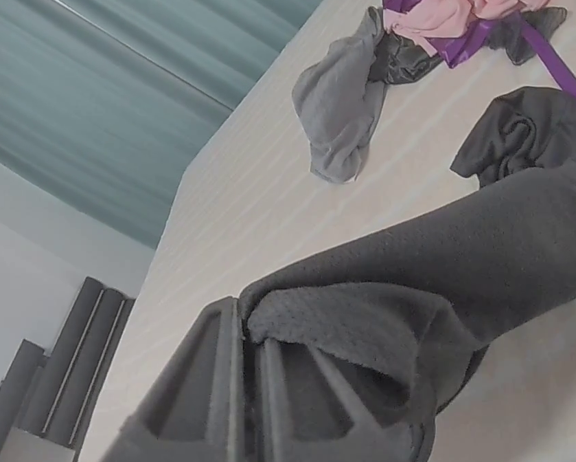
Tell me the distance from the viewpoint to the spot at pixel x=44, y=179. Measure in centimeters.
243.7 cm

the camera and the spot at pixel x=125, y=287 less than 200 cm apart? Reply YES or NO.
NO

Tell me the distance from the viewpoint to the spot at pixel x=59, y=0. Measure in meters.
1.355 m

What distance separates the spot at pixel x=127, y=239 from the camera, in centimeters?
290.5 cm

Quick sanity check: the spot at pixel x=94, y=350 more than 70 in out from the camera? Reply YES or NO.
YES

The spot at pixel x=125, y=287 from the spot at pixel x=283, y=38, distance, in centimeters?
226.6 cm

